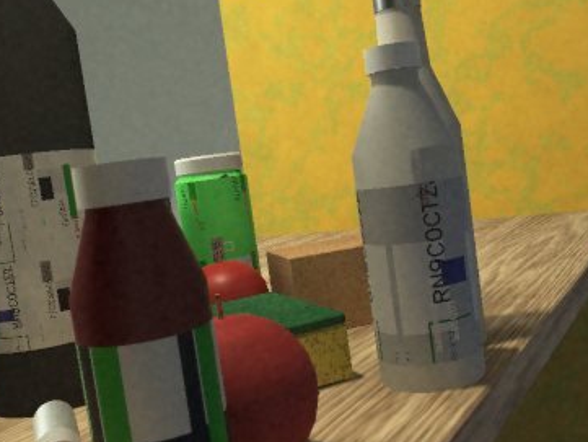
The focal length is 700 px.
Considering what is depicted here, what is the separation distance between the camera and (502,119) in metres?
1.093

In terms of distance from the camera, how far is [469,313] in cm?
36.9

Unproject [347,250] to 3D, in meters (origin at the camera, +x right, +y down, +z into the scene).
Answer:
(0.040, 0.022, 0.524)

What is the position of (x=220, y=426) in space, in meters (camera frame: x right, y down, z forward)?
(-0.024, 0.066, 0.228)

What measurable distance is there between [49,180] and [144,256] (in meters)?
0.233

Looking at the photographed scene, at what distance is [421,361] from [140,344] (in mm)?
193

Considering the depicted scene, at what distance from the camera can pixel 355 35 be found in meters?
1.203

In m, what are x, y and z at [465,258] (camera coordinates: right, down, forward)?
(0.091, 0.020, 0.368)

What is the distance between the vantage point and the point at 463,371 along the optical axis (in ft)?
1.200

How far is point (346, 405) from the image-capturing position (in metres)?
0.365

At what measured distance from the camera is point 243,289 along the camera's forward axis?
0.513 m

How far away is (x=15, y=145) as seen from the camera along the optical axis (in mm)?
414

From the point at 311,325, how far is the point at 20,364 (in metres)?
0.177

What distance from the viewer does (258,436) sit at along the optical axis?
0.871ft

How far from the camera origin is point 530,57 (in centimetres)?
105.9
